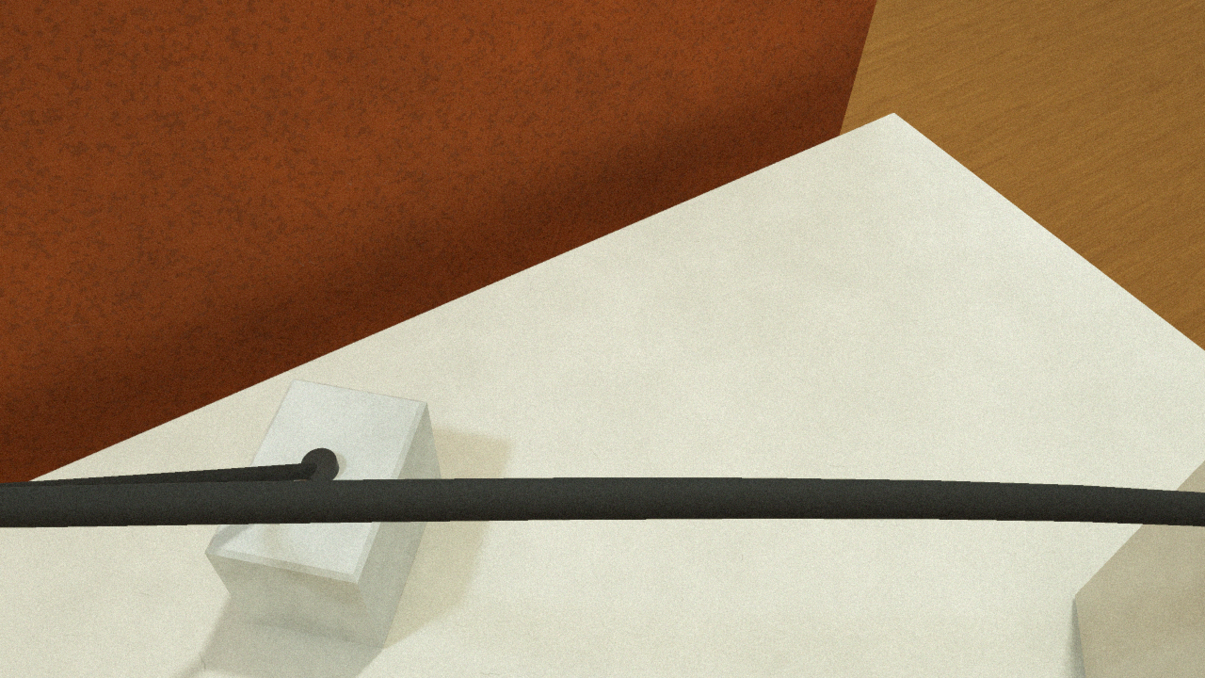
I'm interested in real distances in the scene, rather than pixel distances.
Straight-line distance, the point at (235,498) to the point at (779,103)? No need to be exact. Approximately 54 cm.
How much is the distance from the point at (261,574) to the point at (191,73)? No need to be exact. Approximately 20 cm.
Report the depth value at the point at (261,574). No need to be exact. Approximately 34 cm.
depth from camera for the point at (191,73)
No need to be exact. Approximately 38 cm.
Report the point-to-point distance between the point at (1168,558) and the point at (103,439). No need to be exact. Approximately 48 cm.
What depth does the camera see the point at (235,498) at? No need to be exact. Approximately 13 cm.
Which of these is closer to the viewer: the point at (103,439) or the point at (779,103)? The point at (103,439).
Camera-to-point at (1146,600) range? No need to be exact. Approximately 34 cm.
